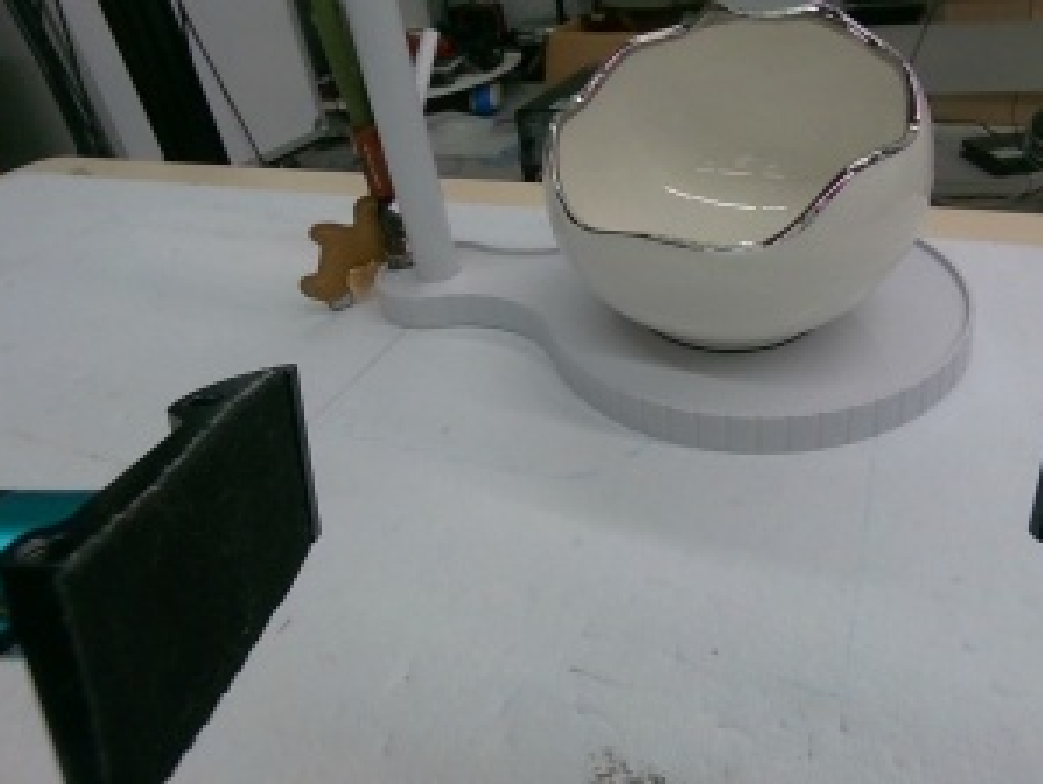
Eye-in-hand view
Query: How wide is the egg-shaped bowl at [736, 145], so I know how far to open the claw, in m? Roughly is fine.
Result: 0.13
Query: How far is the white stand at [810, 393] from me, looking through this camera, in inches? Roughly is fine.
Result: 10
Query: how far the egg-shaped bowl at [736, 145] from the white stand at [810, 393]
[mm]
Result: 106
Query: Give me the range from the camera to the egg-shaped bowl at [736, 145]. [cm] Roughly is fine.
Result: 30
